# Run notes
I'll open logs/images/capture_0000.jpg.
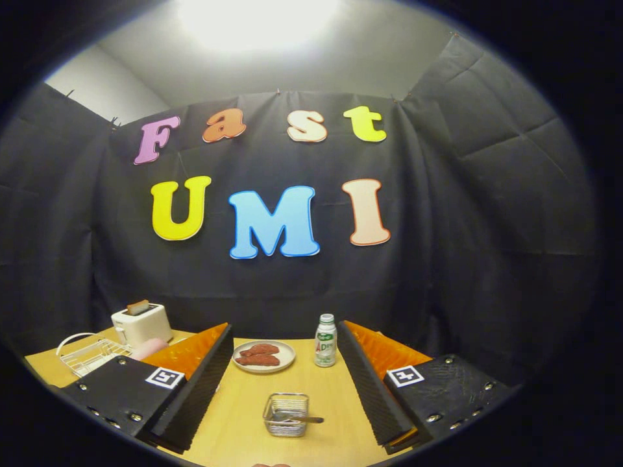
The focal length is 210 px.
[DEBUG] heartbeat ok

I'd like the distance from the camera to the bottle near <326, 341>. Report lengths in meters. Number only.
0.471
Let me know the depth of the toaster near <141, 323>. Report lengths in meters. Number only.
0.429
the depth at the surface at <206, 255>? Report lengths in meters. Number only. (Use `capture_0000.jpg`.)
0.767
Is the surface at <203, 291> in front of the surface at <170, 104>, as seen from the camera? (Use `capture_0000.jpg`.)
yes
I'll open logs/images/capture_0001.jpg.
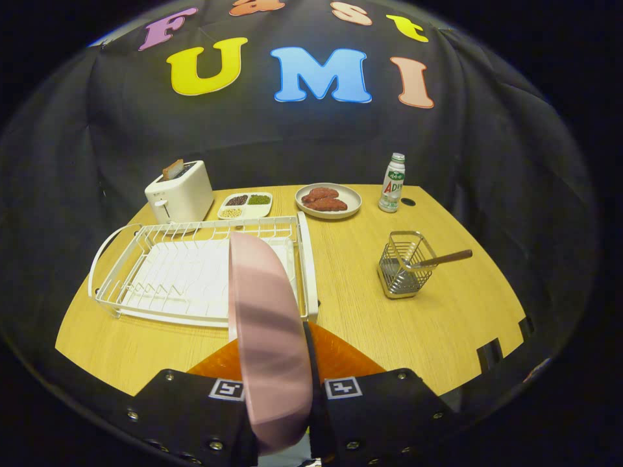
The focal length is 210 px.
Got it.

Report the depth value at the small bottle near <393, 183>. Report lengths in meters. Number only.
0.544
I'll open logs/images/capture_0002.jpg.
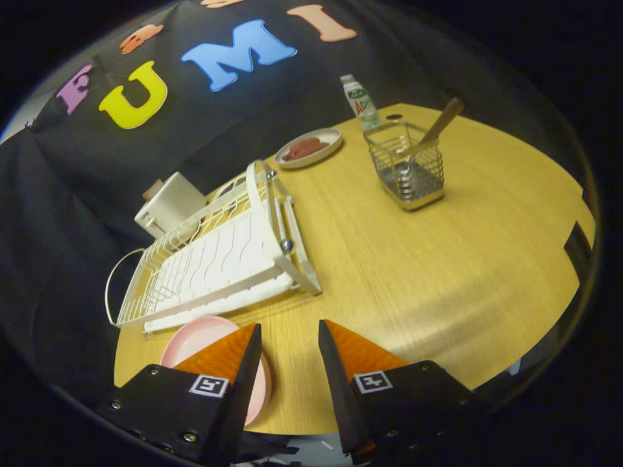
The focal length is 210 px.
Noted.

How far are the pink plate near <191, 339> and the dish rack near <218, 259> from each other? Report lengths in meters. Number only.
0.173
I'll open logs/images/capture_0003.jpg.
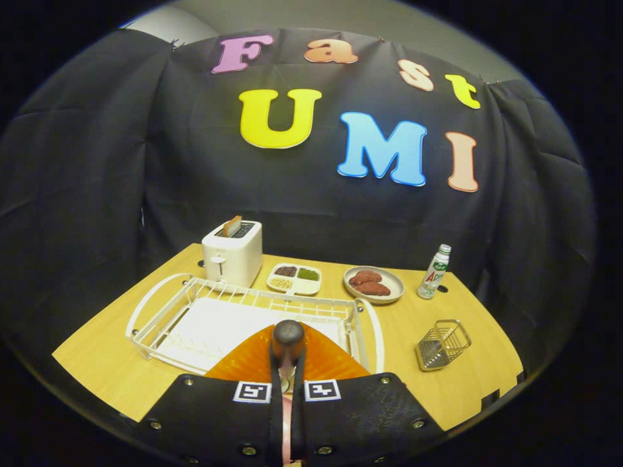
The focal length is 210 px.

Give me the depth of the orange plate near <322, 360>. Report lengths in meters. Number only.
0.091
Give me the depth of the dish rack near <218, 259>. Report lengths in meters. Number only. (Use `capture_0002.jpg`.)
0.360
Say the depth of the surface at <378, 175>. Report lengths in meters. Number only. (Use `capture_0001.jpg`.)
0.824
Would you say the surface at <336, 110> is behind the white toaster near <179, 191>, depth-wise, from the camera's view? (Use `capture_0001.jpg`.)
yes
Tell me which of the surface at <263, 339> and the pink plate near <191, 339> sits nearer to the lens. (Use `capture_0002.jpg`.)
surface at <263, 339>
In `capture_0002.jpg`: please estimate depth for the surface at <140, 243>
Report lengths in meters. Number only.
0.793
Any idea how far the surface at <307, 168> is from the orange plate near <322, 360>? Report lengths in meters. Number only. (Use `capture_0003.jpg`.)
0.746
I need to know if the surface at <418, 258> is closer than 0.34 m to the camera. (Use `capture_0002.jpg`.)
yes
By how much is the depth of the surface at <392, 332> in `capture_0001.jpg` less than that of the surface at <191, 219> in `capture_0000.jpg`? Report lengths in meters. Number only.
0.509
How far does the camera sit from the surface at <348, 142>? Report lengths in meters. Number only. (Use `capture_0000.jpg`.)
0.878
